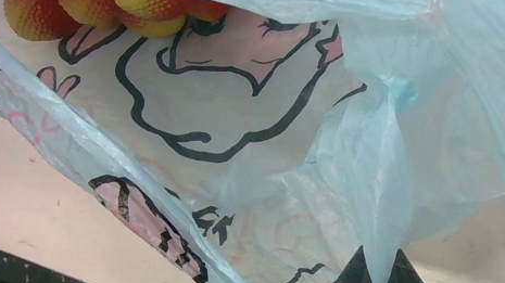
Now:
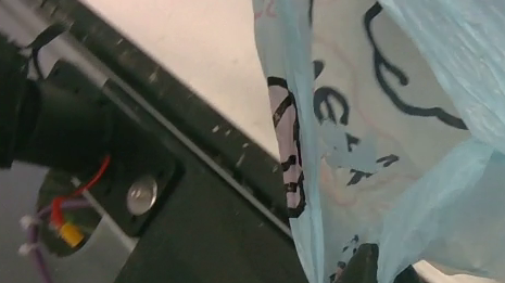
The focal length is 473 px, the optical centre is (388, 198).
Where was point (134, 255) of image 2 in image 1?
out of view
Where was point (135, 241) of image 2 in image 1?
out of view
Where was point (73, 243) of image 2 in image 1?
out of view
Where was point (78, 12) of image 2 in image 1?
out of view
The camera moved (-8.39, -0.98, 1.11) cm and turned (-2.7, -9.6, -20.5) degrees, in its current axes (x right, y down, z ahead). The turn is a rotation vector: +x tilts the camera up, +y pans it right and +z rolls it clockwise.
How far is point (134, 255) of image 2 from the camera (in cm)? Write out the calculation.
In image 1: out of view, so can't triangulate
Estimated depth: about 35.4 cm
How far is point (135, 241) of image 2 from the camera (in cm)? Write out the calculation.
In image 1: out of view, so can't triangulate
Estimated depth: about 35.7 cm
